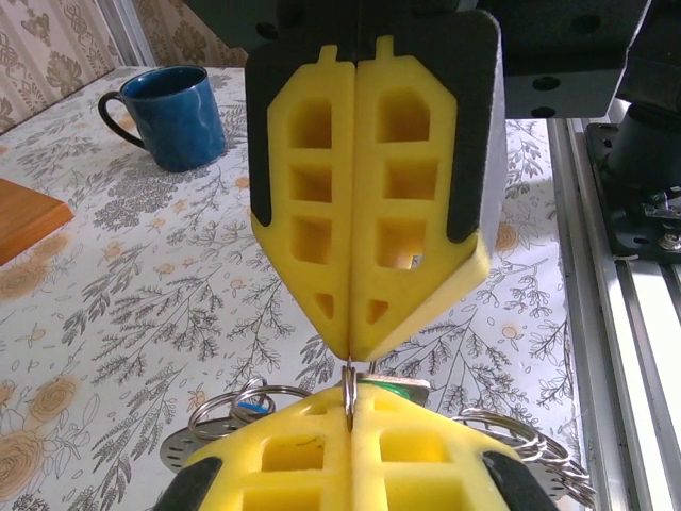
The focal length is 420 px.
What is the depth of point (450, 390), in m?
0.246
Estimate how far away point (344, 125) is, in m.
0.082
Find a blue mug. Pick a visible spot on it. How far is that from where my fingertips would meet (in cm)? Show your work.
Where the fingertips would meet: at (352, 407), depth ~ 9.4 cm
Blue mug: at (176, 112), depth ~ 40.3 cm
Ahead = object depth - fingertip depth = 40.3 - 9.4 = 30.9 cm
Right of the fingertips ~ -16.6 cm
Down from the fingertips ~ -17.5 cm
Distance = sqrt(ahead**2 + right**2 + down**2) = sqrt(30.9**2 + (-16.6)**2 + (-17.5)**2) = 39.2 cm
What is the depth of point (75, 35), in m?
0.668
